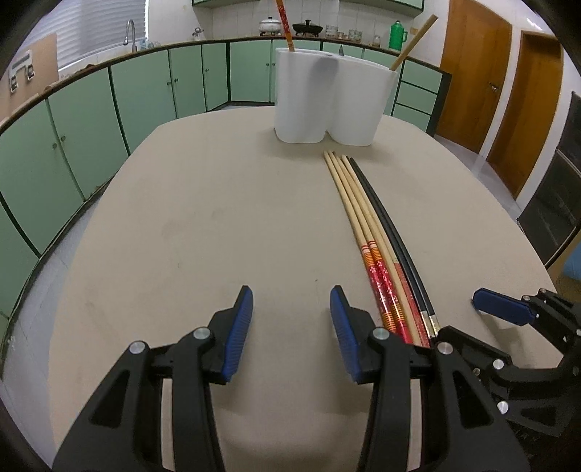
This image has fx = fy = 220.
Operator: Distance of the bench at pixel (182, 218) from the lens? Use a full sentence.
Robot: The depth of the bench at pixel (182, 218) is 171 mm.
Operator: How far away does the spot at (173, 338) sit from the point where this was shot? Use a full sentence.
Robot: The camera's distance to the spot at (173, 338) comes out to 106 mm.
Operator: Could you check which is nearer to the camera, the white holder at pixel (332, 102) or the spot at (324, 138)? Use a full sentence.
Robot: Of the white holder at pixel (332, 102) and the spot at (324, 138), the lower depth value goes to the white holder at pixel (332, 102).
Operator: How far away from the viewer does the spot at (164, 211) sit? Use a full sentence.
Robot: From where the picture was taken, the spot at (164, 211) is about 176 mm away.
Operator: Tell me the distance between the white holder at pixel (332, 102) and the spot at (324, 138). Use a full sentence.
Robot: Taking depth into account, the white holder at pixel (332, 102) and the spot at (324, 138) are 61 mm apart.
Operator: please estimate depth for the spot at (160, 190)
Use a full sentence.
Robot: From the viewpoint of this photo, the spot at (160, 190) is 197 mm away.
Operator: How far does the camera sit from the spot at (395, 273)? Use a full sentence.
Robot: As far as I can tell, the spot at (395, 273) is 140 mm from the camera.
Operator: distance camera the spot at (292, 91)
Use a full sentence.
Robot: Seen from the camera, the spot at (292, 91) lies at a depth of 207 mm.
